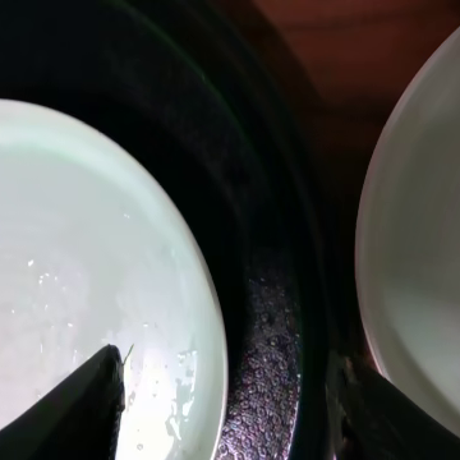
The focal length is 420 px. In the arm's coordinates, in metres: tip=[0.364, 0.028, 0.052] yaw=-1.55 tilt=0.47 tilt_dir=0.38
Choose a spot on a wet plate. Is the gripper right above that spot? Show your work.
Wet plate: at (44, 230)
Spot straight below the gripper: (246, 324)
Gap right in the picture ≈ -0.080 m
Gap up in the picture ≈ 0.035 m
Picture right, in the arm's axes = (cos(yaw), sin(yaw)) = (cos(-1.55), sin(-1.55)) = (0.021, -1.000)
Picture up, in the arm's axes = (-sin(yaw), cos(yaw)) = (1.000, 0.021)
Move = gap right × picture right + gap up × picture up = -0.080 × (0.021, -1.000) + 0.035 × (1.000, 0.021) = (0.033, 0.081) m
Goal = tip + move = (0.364, 0.028) + (0.033, 0.081) = (0.397, 0.109) m
Length of the move = √(0.033² + 0.081²) = 0.087 m
Lined up (within 0.02 m)? 0.087 ≥ 0.02, so no
